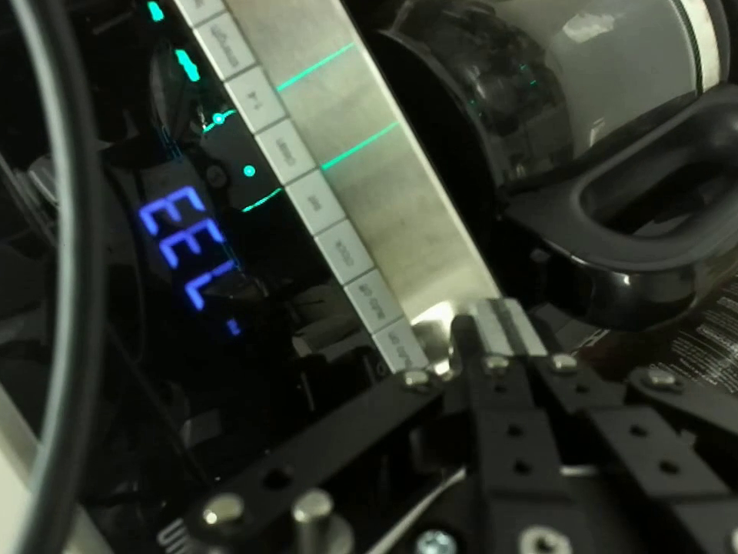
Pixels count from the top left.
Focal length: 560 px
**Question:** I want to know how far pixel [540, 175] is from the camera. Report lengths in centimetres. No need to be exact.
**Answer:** 23 centimetres

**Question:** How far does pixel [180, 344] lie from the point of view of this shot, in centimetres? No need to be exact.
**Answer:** 15 centimetres

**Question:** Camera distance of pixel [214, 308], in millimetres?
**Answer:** 157 millimetres

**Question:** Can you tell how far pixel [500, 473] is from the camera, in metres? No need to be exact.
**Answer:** 0.09 metres

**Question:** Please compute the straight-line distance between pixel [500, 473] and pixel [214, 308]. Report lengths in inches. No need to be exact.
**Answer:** 4 inches

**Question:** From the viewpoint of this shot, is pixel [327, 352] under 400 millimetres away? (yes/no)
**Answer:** yes

